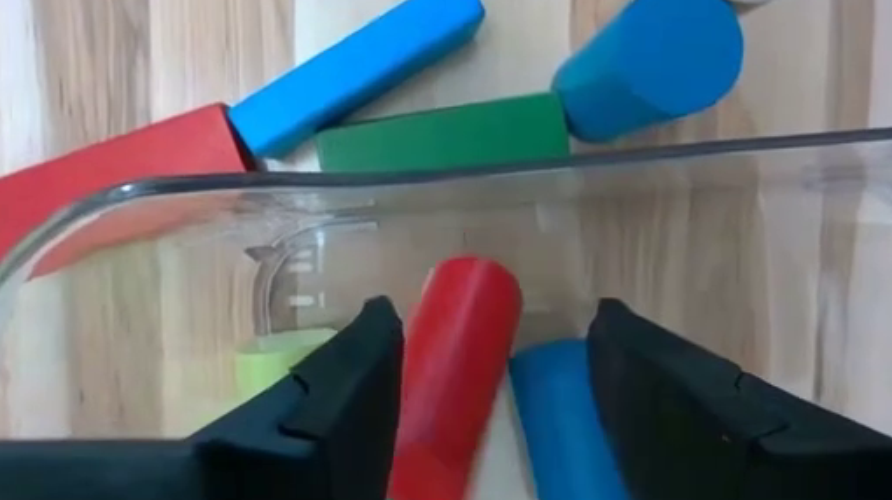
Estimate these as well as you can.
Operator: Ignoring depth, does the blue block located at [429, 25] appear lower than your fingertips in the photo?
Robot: No.
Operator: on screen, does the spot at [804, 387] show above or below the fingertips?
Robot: Below.
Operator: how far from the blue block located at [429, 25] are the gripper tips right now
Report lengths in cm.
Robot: Approximately 8.9 cm.
